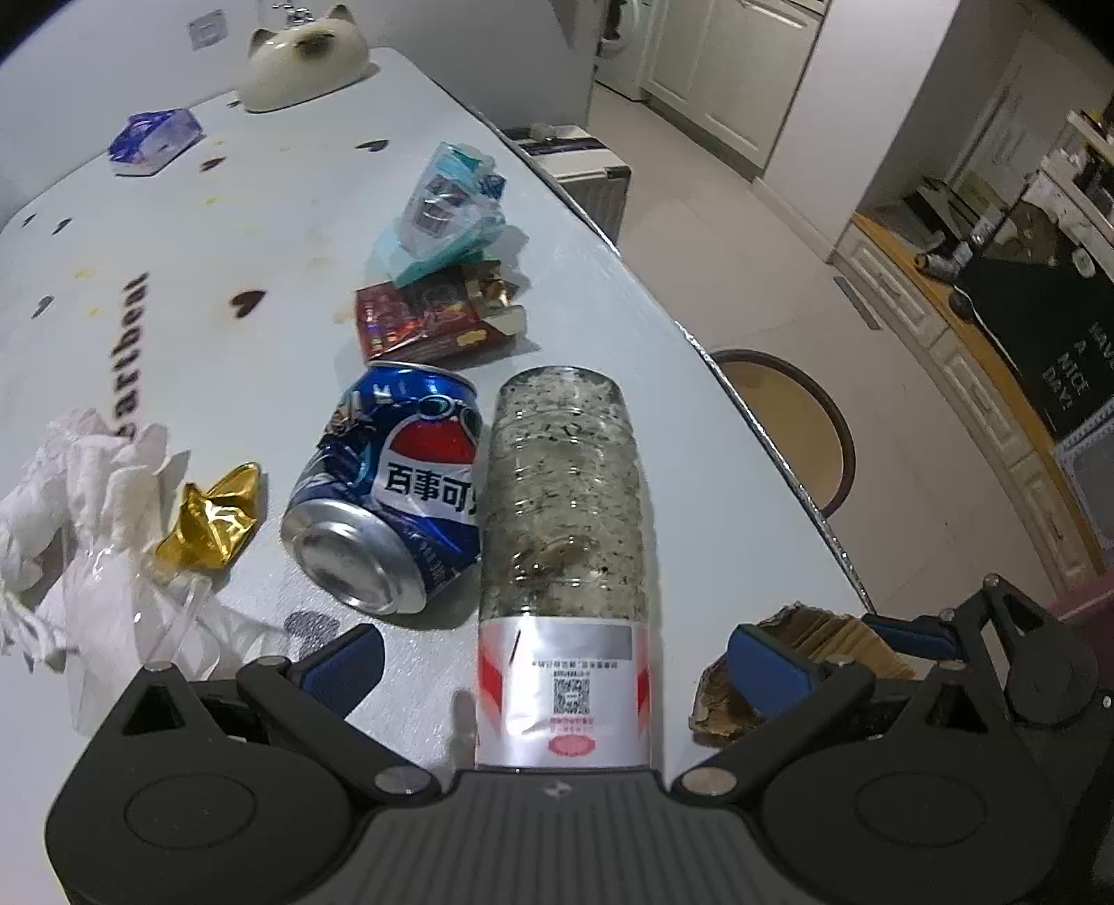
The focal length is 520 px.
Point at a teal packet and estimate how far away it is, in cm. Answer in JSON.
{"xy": [443, 208], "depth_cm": 24.7}
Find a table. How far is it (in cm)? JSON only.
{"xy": [209, 278], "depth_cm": 29.7}
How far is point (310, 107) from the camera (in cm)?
42.9
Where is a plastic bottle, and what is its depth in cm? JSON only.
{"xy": [565, 530], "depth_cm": 18.0}
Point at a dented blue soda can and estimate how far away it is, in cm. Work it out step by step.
Position in the image: (390, 493)
Endpoints: (342, 604), (462, 377)
Span in pixels = sqrt((462 - 342)^2 + (604 - 377)^2) = 257 px
Real span: about 10.9 cm
Depth = focal length * real span / span in pixels = 520 * 10.9 / 257 = 22.1 cm
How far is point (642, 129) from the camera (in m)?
1.88
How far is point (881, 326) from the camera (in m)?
1.47
